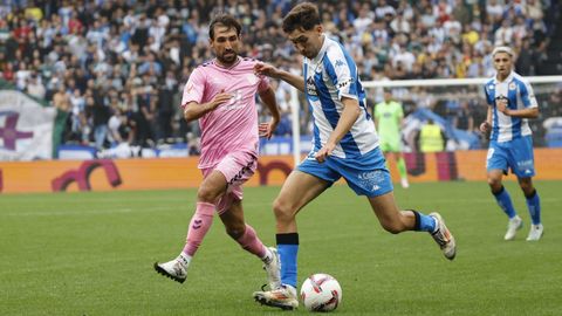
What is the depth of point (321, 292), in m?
16.81
